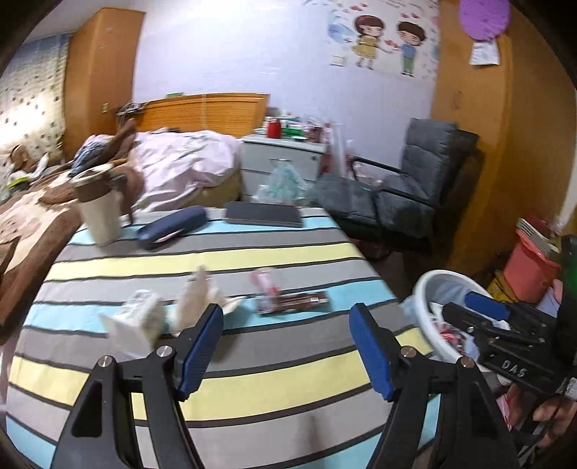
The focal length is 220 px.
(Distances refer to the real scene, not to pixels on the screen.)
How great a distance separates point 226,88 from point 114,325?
161.6cm

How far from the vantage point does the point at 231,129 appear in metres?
1.250

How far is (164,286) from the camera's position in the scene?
0.265 meters

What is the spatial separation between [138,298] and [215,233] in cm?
21.2

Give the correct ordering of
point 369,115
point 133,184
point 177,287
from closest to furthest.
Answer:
point 177,287, point 133,184, point 369,115

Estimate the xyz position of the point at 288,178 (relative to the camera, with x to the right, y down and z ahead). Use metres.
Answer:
(0.012, -0.320, 0.967)

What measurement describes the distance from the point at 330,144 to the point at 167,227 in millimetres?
1055

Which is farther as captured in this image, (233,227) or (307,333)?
(233,227)

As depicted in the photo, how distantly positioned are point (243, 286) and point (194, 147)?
0.933m

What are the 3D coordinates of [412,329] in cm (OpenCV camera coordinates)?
(17.2, 10.9, 25.2)

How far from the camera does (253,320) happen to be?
0.247 meters

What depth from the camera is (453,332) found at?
326 millimetres

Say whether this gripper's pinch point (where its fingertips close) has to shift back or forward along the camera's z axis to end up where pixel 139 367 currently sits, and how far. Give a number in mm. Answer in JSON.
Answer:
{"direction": "back", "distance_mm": 67}

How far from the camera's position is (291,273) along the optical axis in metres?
0.324

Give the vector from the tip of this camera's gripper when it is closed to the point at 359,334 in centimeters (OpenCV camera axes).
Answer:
(3.6, 0.6, -3.3)

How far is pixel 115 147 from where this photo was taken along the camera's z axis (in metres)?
0.920

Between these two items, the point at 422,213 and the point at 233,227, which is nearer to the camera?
the point at 233,227

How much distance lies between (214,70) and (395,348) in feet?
5.902

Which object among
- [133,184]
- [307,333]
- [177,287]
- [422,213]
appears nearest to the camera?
[307,333]

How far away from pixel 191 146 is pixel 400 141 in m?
1.211

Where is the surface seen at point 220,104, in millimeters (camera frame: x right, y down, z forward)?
(-434, -956, 1203)

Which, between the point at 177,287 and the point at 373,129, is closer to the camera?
the point at 177,287

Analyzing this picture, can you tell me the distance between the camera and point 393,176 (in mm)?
836

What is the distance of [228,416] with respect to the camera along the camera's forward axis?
151 millimetres

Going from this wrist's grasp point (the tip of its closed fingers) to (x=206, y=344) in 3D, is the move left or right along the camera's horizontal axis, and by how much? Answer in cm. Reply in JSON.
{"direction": "left", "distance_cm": 3.4}

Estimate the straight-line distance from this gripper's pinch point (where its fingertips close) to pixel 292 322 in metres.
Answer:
0.131

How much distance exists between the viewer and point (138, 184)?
1.913 feet
